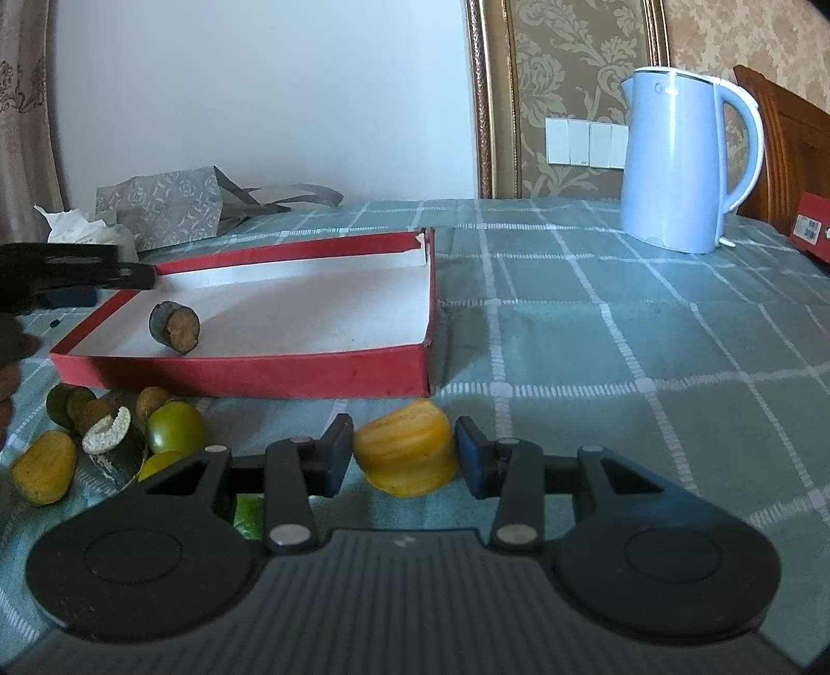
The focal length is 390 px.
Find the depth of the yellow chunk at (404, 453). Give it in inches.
5 in
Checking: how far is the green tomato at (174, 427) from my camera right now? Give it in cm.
16 cm
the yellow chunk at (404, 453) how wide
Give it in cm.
3 cm
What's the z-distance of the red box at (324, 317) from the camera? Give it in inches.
12 in
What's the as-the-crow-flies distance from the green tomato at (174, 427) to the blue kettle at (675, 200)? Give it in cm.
53 cm
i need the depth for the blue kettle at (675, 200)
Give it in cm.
36 cm
